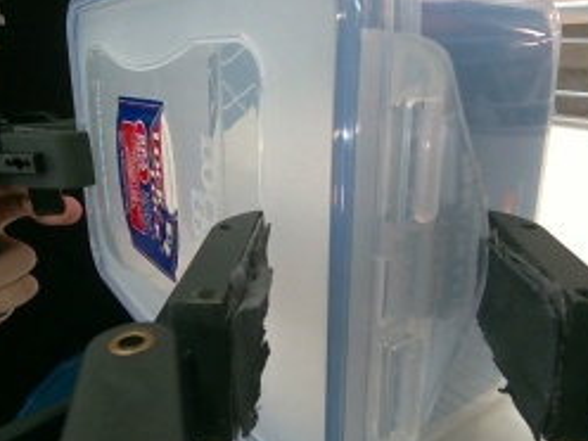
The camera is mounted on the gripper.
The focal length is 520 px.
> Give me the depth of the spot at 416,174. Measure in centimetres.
~9.4 centimetres
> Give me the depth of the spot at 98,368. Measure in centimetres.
~6.2 centimetres
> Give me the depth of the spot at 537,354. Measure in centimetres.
~8.1 centimetres
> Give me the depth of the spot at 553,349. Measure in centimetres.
~7.5 centimetres
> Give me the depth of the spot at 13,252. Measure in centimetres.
~29.2 centimetres
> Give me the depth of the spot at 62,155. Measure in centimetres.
~25.0 centimetres
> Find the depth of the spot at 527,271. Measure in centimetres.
~8.5 centimetres
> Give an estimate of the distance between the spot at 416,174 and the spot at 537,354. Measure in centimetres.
~3.7 centimetres
